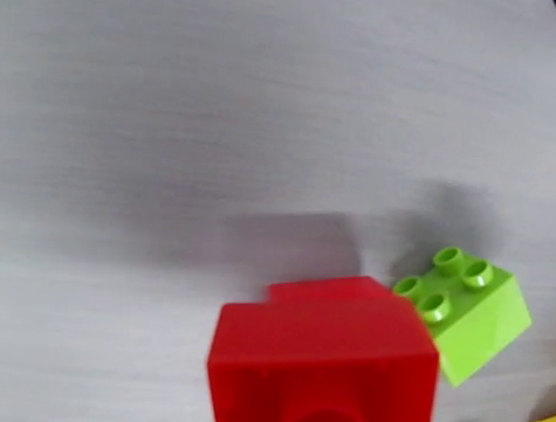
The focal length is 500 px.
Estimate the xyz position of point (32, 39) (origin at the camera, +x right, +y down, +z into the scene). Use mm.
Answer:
(-69, -49, 118)

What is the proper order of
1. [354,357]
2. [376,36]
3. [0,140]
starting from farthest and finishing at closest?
[376,36], [0,140], [354,357]

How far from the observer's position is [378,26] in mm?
141

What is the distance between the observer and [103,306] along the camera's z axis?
5.21 inches

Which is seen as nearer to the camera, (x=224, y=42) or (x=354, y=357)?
(x=354, y=357)

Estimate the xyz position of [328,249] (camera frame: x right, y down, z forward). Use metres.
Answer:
(0.015, 0.011, 0.146)

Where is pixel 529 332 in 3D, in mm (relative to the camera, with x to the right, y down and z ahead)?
(99, 46, 171)

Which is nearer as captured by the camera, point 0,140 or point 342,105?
point 0,140

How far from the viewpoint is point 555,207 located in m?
0.166

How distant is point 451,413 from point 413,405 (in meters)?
0.125

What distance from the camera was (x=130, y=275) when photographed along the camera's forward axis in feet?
0.437

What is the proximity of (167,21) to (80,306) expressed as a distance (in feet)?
0.274

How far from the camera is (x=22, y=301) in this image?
4.97 inches

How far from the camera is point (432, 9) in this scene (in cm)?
14.4

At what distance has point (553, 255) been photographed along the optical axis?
0.553ft

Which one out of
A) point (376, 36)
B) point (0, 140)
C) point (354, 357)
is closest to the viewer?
point (354, 357)

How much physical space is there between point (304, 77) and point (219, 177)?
0.123ft

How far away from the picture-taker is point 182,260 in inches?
5.37

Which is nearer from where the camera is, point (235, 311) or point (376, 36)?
point (235, 311)

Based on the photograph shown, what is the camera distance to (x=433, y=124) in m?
0.149

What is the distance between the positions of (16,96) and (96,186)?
0.117 ft

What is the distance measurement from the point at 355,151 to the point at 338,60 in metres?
0.028

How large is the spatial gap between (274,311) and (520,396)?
15.4 cm
